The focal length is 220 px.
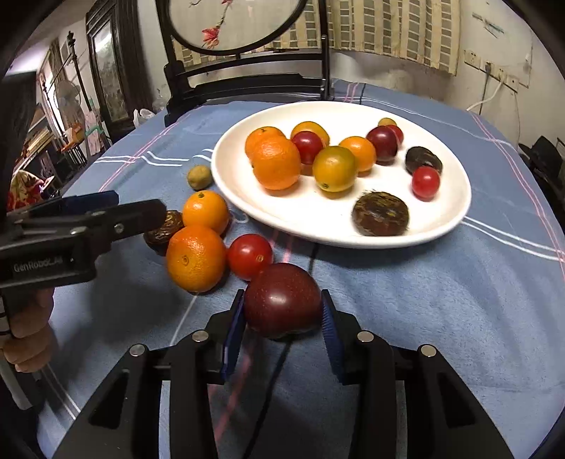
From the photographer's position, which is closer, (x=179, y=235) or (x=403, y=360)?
(x=403, y=360)

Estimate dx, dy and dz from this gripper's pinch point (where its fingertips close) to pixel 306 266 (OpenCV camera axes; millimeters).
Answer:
(14, -20, 11)

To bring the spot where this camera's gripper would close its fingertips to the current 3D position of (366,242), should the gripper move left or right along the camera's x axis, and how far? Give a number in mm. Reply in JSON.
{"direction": "right", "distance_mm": 43}

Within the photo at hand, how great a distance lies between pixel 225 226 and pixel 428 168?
0.182m

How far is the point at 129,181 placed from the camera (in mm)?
243

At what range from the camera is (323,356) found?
0.107 metres

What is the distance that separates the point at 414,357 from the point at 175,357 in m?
0.089

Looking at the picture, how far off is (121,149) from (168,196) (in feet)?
0.963

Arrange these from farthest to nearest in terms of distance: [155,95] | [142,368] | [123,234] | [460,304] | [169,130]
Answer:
1. [155,95]
2. [169,130]
3. [460,304]
4. [123,234]
5. [142,368]

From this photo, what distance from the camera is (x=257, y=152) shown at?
0.159 metres

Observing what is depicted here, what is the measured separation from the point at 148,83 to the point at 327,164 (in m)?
1.701

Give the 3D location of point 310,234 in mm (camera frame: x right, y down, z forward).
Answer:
(14, -3, 117)

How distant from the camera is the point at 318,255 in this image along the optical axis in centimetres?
14.4

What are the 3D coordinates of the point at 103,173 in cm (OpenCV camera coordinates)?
(-33.4, -12.5, 28.7)

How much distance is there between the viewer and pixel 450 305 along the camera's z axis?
0.371ft

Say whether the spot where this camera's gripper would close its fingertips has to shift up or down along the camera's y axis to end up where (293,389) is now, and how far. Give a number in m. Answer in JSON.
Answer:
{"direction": "down", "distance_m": 0.044}

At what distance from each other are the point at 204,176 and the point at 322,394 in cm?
20.7

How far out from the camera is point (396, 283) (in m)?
0.130

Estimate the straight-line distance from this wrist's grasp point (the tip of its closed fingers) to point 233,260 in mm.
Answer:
40

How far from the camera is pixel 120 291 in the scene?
5.60 inches

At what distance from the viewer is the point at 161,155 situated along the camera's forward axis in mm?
278

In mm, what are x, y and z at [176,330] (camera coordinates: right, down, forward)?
(-71, 59, 123)

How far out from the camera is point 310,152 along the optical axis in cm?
17.3

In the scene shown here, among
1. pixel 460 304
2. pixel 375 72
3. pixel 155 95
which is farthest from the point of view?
pixel 155 95

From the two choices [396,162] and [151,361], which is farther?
[396,162]

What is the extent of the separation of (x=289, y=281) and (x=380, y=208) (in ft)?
0.259

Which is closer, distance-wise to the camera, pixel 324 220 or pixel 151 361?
pixel 151 361
